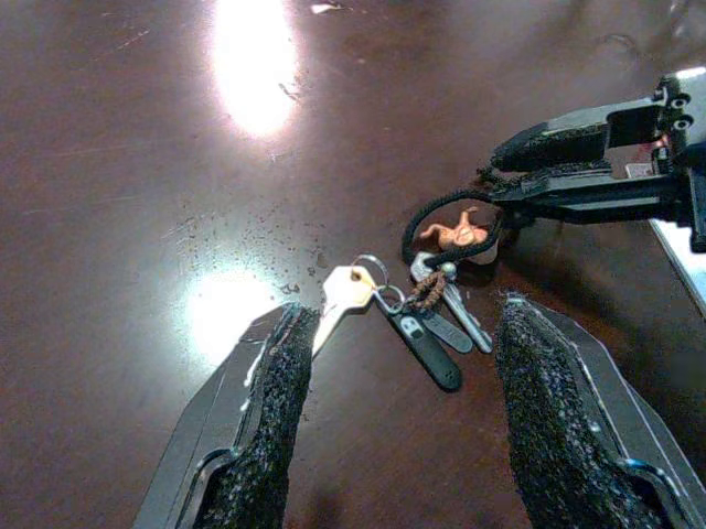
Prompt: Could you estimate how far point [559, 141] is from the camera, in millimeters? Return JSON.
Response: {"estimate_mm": 191}

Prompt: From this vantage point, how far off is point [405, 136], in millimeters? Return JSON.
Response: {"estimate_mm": 255}

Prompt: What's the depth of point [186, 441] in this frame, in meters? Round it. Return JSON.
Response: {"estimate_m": 0.07}

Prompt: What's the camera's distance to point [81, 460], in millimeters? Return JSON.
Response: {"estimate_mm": 142}

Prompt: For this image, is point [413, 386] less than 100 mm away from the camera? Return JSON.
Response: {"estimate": false}

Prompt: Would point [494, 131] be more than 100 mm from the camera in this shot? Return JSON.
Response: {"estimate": true}

